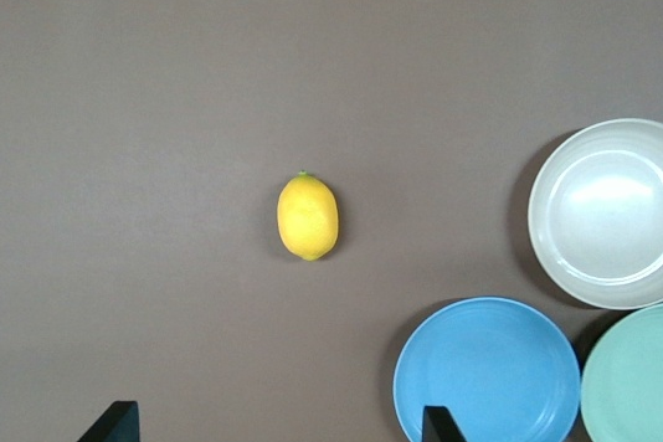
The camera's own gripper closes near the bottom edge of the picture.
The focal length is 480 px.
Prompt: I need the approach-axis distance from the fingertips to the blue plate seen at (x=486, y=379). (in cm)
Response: 35.2cm

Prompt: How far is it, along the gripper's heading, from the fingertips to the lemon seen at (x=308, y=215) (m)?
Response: 0.323m

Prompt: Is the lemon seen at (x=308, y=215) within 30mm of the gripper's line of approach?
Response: no

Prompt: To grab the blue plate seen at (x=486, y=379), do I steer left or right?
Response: right

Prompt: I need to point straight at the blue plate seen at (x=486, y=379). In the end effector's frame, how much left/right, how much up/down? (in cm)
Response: 20.0cm to the right; 11.3cm down

